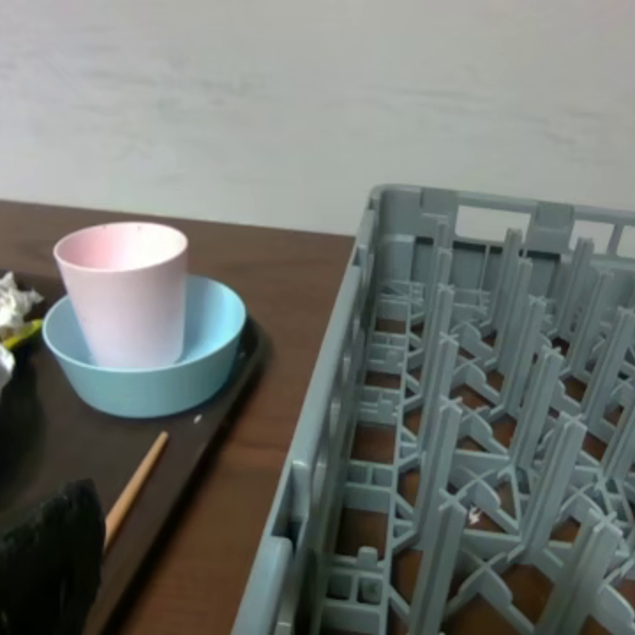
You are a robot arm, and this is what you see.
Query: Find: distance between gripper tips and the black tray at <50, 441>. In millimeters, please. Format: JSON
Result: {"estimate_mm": 288}
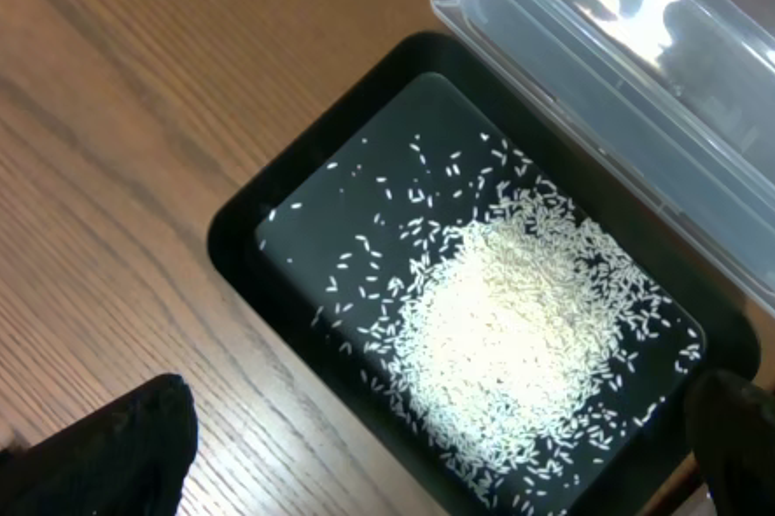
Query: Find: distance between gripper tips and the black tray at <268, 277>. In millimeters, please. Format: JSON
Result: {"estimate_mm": 261}
